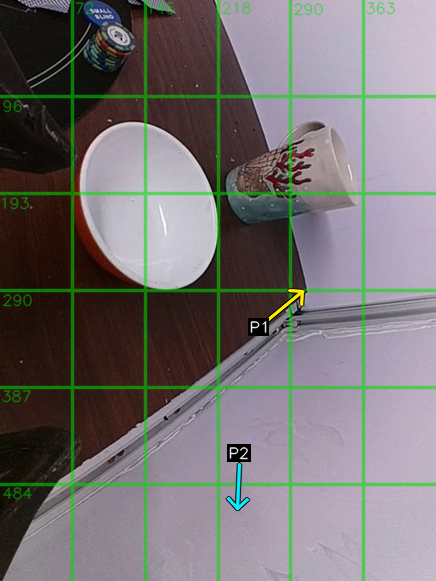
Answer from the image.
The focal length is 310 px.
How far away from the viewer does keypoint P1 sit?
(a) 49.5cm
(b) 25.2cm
a
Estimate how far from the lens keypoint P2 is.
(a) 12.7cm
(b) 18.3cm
b
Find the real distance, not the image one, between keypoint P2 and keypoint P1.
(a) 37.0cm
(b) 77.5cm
a
